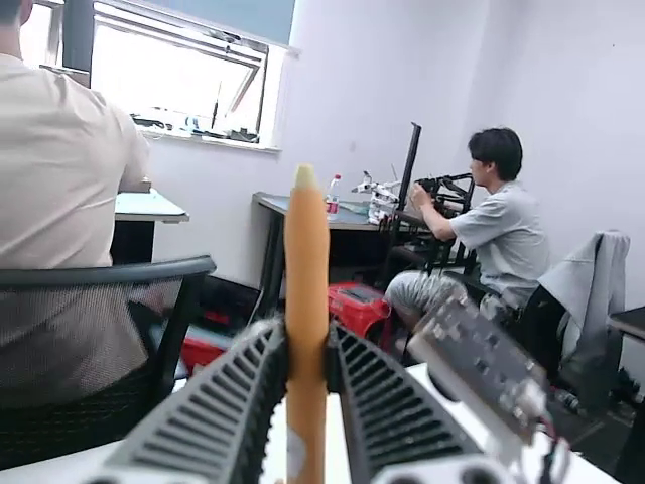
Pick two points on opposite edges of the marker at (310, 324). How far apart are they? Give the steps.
Real span ≈ 1.1 cm
Edge pixels: (286, 324), (328, 324)
Span in pixels = 328 - 286 = 42 px
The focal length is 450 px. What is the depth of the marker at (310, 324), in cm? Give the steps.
Depth = focal length * real span / span in pixels = 450 * 1.1 / 42 = 11.8 cm
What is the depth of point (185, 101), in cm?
222.8
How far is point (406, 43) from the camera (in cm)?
268.6
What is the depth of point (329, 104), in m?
2.530
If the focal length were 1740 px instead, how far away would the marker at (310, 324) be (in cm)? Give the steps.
Depth = focal length * real span / span in pixels = 1740 * 1.1 / 42 = 45.6 cm
